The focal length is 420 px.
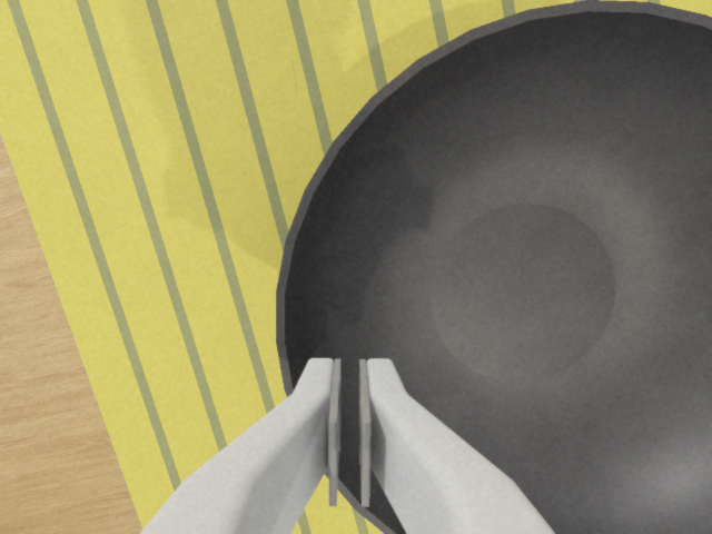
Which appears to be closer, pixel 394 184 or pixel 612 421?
pixel 394 184

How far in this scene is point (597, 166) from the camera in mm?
168

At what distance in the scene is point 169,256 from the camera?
0.19 meters

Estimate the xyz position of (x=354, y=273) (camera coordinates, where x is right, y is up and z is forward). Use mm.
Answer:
(-1, -2, 169)

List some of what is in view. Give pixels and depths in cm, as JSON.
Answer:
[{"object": "bowl", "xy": [528, 261], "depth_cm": 18.0}]

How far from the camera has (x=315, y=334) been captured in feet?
0.52

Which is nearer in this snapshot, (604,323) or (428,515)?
(428,515)

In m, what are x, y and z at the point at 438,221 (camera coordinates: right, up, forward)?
(0.035, 0.019, 0.177)

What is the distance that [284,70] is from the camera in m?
0.17

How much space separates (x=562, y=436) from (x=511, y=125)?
136mm

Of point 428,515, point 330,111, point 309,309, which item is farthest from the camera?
point 330,111

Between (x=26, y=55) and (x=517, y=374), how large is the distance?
253 mm

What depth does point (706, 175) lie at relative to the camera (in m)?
0.16

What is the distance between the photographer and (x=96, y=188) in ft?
0.60

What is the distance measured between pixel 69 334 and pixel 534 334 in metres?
1.06

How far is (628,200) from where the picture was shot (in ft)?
0.56

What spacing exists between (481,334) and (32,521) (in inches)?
52.89

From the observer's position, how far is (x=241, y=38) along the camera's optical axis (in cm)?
17.2
